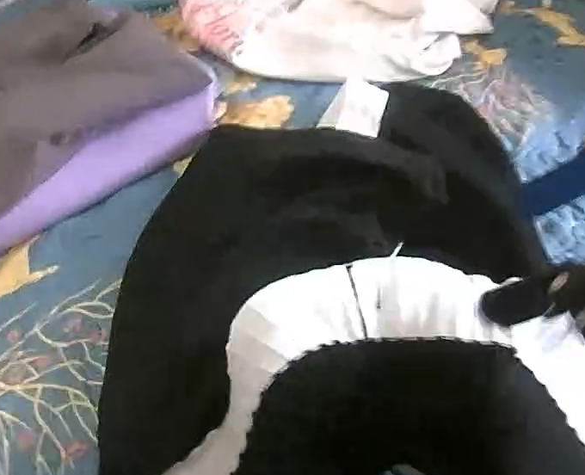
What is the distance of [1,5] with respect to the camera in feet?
2.101

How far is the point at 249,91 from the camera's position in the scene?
0.497 meters

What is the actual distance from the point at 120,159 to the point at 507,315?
10.29 inches

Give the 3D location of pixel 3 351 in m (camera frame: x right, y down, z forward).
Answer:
(-0.167, 0.065, 0.346)

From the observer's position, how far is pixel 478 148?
0.397 metres

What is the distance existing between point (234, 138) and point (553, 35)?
1.182 ft

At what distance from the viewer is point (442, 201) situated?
0.341 meters

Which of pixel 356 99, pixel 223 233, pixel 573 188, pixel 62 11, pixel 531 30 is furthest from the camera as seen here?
pixel 531 30

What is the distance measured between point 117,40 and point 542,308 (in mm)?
325

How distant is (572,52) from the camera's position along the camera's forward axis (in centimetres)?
54.3

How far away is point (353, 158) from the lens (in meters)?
0.337

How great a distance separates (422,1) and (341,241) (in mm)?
278

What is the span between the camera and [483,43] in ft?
1.790

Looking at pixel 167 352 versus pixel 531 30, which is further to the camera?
pixel 531 30

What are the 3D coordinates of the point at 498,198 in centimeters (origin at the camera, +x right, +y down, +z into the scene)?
(11.8, -2.4, 35.8)

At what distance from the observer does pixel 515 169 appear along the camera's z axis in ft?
1.287

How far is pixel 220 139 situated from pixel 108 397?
18.2 cm

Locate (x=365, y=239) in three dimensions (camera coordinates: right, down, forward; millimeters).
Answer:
(35, 1, 314)

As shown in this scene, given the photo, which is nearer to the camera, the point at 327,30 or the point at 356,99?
the point at 356,99

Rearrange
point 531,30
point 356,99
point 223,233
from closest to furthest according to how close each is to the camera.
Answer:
point 223,233 → point 356,99 → point 531,30

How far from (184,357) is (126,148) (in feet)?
0.555

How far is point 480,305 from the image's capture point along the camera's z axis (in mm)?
285

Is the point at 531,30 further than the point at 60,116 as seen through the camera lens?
Yes
